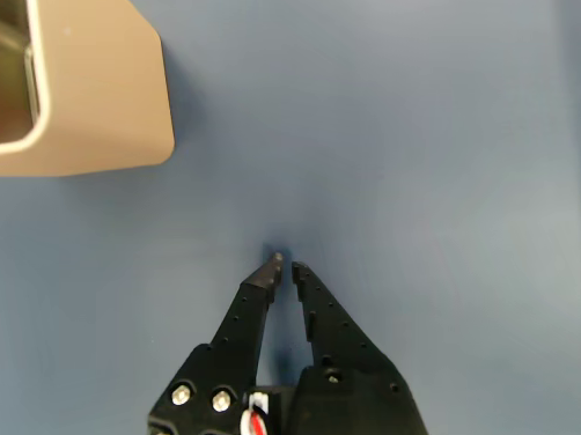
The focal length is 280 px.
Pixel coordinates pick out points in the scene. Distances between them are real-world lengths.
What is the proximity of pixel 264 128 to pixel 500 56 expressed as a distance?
0.12m

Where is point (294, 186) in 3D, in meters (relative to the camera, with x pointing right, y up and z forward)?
(0.002, 0.016, 0.144)

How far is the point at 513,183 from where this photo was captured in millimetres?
145

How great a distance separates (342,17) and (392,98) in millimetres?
47

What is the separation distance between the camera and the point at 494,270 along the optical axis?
0.485ft

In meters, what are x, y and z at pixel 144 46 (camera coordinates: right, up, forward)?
(-0.064, 0.075, 0.117)

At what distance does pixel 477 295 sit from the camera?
149mm

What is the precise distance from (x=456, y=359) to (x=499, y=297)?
3.7 cm

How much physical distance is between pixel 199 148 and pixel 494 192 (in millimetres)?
148

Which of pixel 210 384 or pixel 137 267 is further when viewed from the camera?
pixel 137 267

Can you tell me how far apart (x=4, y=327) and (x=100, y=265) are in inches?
2.60

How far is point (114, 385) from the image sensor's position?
0.15 meters

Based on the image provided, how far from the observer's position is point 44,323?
0.15m

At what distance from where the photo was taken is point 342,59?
13.9 centimetres

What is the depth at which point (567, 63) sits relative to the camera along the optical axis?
0.14 metres

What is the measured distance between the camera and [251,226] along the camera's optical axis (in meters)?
0.14

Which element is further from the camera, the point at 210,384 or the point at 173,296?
the point at 173,296

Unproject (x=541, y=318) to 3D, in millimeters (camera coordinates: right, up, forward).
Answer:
(123, -49, 150)

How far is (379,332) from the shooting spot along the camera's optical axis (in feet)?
0.49

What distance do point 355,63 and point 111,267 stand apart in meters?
0.16

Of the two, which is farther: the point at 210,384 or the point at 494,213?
the point at 494,213
